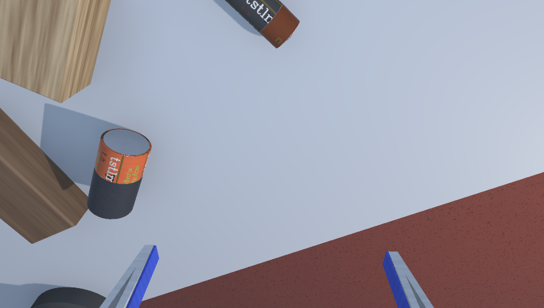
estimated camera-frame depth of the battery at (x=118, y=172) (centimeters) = 21.3
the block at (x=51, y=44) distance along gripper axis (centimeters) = 9.9
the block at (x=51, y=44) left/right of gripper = left
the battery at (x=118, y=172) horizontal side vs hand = left
